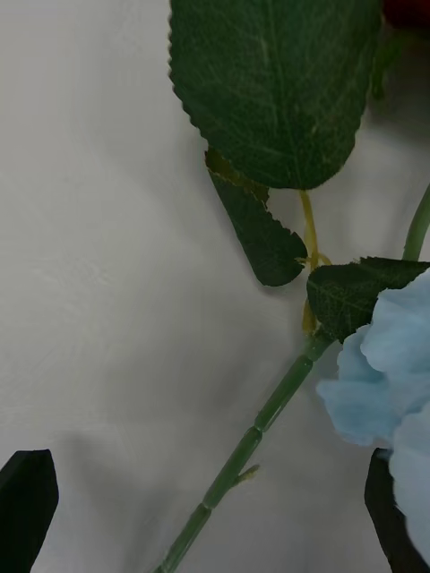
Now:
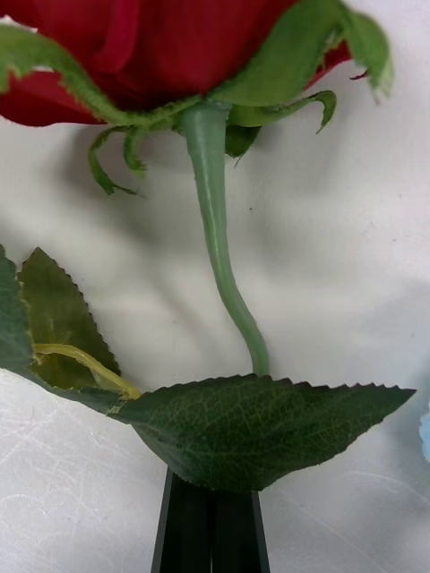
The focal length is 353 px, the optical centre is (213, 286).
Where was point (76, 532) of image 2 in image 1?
[81, 358]
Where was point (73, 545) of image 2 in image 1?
[77, 370]
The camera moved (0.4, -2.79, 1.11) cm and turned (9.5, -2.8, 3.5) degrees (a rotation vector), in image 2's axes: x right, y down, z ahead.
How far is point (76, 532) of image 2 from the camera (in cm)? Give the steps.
In image 1: (81, 358)
Lens distortion: small
Corrected for the turn = (81, 358) rotated by (-9.5, 2.8, -3.5) degrees = (101, 428)
Shift in y = 428 − 532 = -104 px
Pixels from centre = 428 − 286 = 142 px
Depth = (focal length × move down − pixels from centre × move ahead) / shift = (353 × (-2.79) − 142 × 1.11) / (-104) = (-984.87 − 157.62) / (-104) = -1142.49 / (-104) = 11.0 cm
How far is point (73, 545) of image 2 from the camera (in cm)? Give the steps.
In image 1: (77, 370)
Lens distortion: too large to triangulate
Estimated depth ≈ 10.6 cm
